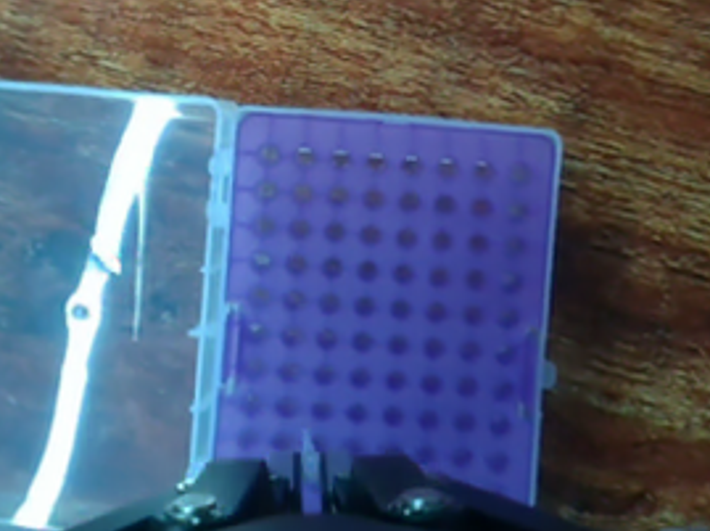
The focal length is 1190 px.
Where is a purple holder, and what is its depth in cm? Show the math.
Position in the image: (389, 210)
Edge pixels: (229, 294), (548, 315)
Size in the image = √((548 - 229)² + (315 - 294)²) = 320 px
Real size ≈ 7.9 cm
Distance from the camera = focal length × real size / size in the image = 1190 × 7.9 / 320 = 29.4 cm
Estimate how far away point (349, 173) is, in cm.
29.5
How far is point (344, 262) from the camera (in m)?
0.296
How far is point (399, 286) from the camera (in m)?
0.296
